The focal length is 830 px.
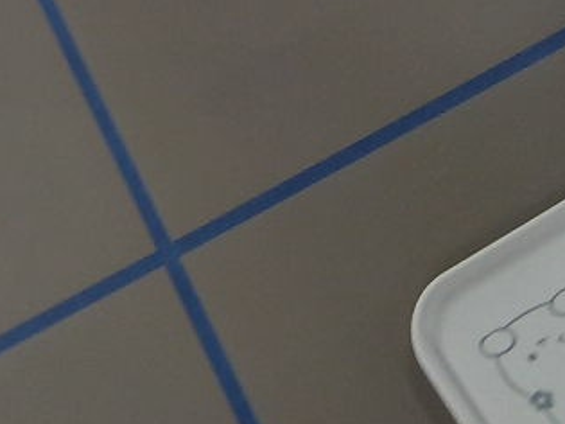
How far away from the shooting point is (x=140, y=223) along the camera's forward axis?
1.579 ft

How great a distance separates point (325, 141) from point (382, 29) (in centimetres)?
7.5

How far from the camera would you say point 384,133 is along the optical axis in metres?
0.467

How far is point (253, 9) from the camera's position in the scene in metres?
0.500

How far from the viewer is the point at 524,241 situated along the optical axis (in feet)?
1.426

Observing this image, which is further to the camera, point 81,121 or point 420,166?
point 81,121

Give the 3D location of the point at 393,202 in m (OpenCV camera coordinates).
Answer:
(0.060, -0.006, 0.457)

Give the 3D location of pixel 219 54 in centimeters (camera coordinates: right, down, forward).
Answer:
(-3.8, -9.5, 49.7)

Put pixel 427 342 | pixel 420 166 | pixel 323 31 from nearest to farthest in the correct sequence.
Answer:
pixel 427 342 → pixel 420 166 → pixel 323 31

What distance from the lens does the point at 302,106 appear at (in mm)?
479

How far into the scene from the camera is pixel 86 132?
502 mm

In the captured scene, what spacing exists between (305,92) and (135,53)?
11.2 centimetres

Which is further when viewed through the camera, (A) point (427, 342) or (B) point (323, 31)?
(B) point (323, 31)

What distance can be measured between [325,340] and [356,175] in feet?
0.298

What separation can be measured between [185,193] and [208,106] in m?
0.054

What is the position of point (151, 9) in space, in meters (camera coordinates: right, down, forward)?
(-0.082, -0.127, 0.513)

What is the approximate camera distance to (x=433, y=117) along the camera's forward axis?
46.4cm

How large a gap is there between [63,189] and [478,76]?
0.250 metres

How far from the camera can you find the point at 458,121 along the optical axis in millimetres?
460

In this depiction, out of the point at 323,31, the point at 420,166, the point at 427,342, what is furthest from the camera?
the point at 323,31

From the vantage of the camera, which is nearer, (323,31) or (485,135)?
(485,135)

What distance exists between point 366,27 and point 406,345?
18.2cm

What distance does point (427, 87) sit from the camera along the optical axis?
0.468m
